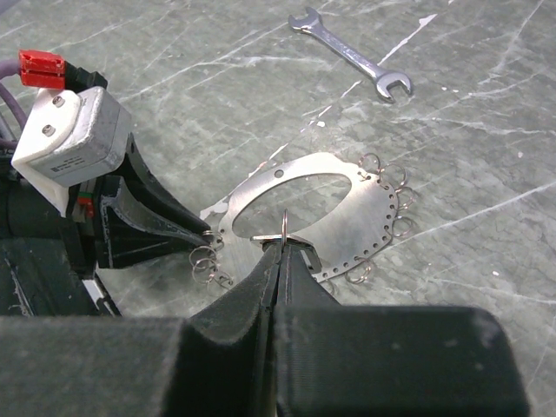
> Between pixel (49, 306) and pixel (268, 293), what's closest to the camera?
pixel (268, 293)
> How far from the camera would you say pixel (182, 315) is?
12.9 inches
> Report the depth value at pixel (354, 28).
15.9 inches
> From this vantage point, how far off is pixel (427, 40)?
14.8 inches
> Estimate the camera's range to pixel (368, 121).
14.0 inches
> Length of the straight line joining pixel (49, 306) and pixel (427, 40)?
17.8 inches
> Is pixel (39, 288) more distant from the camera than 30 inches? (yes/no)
no
